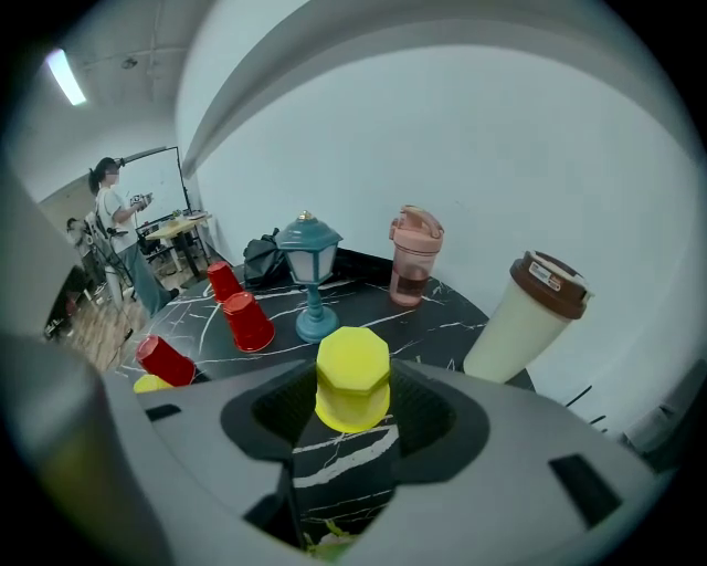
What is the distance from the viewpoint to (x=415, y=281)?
30.3 cm

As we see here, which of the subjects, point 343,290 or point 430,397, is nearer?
point 430,397

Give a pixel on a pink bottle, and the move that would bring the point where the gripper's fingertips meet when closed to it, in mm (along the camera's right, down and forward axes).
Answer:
(414,258), offset (117, -90, 172)

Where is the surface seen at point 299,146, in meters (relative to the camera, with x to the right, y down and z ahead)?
(-0.193, -0.494, 0.506)

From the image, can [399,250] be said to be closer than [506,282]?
Yes

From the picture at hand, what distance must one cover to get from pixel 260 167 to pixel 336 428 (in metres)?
1.02

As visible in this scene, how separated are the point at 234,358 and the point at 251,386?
222 millimetres

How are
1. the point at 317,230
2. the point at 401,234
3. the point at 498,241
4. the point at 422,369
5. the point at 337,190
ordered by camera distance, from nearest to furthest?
1. the point at 422,369
2. the point at 317,230
3. the point at 401,234
4. the point at 498,241
5. the point at 337,190

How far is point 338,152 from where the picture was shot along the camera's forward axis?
0.44m

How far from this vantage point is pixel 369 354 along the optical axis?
4.23 inches

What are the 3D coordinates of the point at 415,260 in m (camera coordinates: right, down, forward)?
(0.112, -0.033, 0.279)

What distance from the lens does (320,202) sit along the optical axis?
0.57 m

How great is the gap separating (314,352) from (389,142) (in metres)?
0.50

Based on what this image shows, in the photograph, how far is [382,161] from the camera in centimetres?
38.5

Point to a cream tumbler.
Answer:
(531,315)

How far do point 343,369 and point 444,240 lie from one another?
0.41 metres

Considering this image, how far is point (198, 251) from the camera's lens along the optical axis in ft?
7.21

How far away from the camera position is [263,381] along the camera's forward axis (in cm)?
7.0

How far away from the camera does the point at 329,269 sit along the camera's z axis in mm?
216
